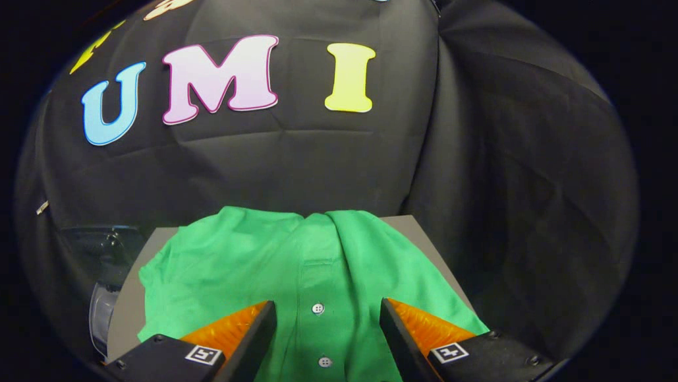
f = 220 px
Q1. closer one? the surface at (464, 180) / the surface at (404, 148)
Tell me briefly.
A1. the surface at (464, 180)

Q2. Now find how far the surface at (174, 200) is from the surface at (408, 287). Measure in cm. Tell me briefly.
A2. Around 75.7 centimeters.

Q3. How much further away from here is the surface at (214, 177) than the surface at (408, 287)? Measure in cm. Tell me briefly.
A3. The surface at (214, 177) is farther by 44.7 centimeters.

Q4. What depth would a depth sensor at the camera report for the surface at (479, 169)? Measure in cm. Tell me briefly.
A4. About 56.1 centimeters from the camera.

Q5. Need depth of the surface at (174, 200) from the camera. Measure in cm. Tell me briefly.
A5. 58.7 centimeters, roughly.

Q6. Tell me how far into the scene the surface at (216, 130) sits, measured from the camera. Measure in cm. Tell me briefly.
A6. Its depth is about 54.8 centimeters.

